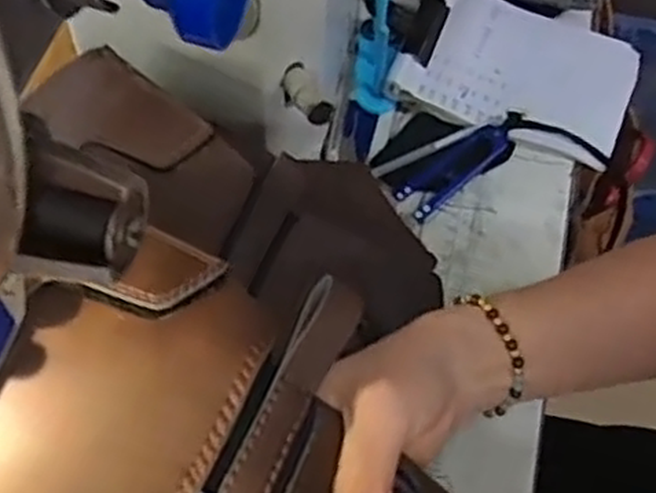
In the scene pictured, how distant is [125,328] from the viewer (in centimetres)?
27.2

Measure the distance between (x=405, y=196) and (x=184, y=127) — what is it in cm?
15.9

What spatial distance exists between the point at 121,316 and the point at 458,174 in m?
0.275

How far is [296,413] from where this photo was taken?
0.906 feet

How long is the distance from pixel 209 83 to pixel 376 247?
124 millimetres

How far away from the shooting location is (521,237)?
482 mm

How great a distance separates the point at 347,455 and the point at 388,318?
14.4 centimetres

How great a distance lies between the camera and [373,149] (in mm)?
531

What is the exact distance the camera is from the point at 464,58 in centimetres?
54.0

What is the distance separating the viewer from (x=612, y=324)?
0.385 meters

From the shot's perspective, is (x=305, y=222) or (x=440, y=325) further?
(x=305, y=222)

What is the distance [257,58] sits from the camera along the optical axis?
1.415ft

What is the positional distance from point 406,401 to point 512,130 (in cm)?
26.2

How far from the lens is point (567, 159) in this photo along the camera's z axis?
505mm

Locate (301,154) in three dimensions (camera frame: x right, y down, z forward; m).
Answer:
(-0.015, -0.055, 0.508)

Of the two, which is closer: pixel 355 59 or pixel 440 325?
pixel 440 325

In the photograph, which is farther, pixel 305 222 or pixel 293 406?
pixel 305 222

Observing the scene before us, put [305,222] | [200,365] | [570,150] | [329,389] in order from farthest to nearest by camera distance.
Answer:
[570,150] > [305,222] > [329,389] > [200,365]

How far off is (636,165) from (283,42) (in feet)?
0.865

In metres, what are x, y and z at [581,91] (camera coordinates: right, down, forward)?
(0.169, -0.103, 0.556)

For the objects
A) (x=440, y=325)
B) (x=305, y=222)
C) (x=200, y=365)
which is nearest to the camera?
(x=200, y=365)

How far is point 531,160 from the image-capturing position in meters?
0.509

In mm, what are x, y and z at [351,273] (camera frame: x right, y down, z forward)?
(12, 13, 421)
